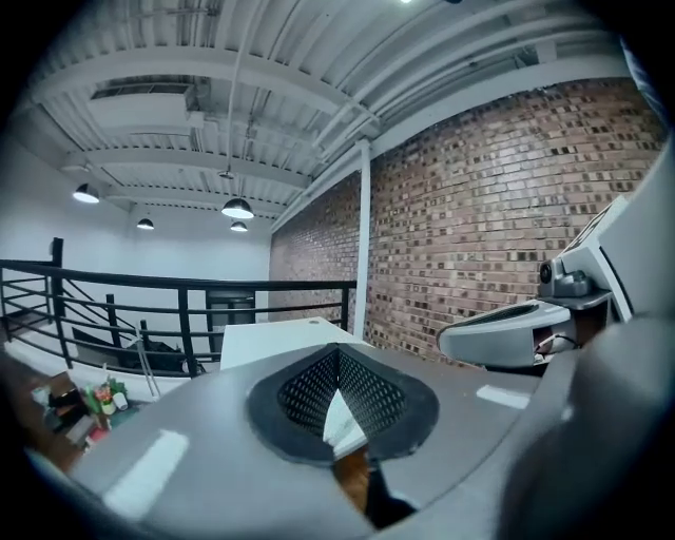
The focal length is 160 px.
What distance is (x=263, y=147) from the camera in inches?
83.25

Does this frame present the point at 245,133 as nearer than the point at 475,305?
No

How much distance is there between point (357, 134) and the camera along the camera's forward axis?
163.2 centimetres

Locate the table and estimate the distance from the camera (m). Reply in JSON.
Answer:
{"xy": [280, 339], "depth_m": 0.696}

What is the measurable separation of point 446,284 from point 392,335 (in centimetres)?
67.1

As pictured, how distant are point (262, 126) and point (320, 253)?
199.8 cm

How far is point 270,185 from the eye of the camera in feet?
11.48

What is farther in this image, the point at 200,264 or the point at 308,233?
the point at 200,264

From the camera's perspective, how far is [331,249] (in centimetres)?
229.5

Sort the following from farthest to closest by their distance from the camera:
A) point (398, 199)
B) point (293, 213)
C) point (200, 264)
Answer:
1. point (200, 264)
2. point (293, 213)
3. point (398, 199)

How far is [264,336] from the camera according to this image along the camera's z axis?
27.59 inches

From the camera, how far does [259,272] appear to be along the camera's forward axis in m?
5.83

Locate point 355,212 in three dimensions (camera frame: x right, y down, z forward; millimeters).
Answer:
(211, -655, 1870)

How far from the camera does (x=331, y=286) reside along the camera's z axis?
1.53 m

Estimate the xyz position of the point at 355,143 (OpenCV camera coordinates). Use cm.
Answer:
(20.3, -143.0, 158.6)

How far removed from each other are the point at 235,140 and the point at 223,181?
1722mm

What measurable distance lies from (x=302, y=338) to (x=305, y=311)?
233.2 cm

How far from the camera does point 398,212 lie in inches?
53.72
